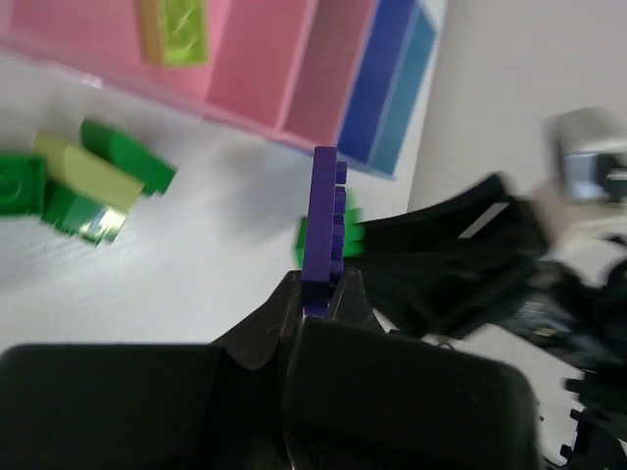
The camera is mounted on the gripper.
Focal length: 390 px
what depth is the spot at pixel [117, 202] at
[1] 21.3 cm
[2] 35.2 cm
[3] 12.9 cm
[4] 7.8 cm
1

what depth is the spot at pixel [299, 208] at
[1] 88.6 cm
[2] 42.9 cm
2

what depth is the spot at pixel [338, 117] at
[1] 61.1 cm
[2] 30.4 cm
2

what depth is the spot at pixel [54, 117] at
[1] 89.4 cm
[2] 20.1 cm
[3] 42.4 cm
2

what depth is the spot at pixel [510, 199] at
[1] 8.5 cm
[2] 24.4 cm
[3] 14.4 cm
2

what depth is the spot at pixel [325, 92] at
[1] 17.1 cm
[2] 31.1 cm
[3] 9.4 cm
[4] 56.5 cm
2

